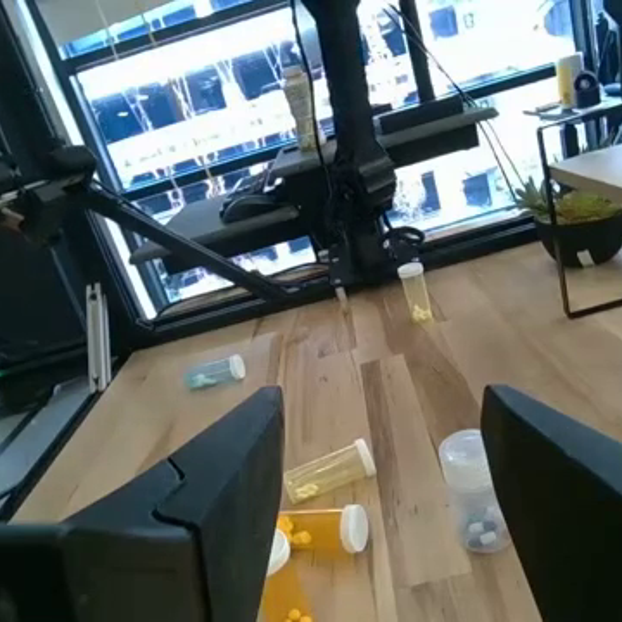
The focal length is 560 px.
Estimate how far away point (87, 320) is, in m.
0.73
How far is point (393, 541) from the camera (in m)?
0.33
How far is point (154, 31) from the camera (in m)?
2.95
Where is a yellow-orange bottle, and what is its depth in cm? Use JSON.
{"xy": [322, 529], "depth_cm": 33.7}
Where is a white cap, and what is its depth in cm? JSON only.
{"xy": [353, 517], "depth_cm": 32.8}
